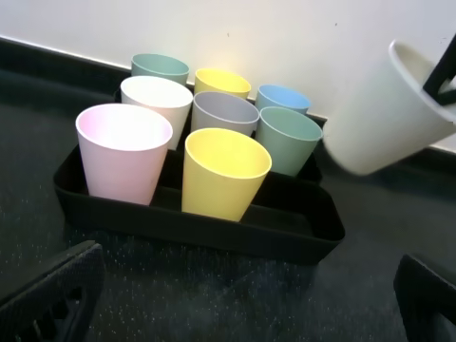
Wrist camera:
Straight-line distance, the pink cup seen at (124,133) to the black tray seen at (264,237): 17.2 centimeters.
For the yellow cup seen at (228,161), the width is 7.0 centimeters.
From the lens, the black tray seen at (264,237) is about 30.0 centimeters away.
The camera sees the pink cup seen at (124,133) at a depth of 30.4 centimeters.
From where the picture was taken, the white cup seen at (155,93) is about 37.6 centimeters away.
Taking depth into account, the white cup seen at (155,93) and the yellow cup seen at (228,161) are 13.3 centimeters apart.
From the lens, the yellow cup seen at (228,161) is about 32.8 centimeters away.
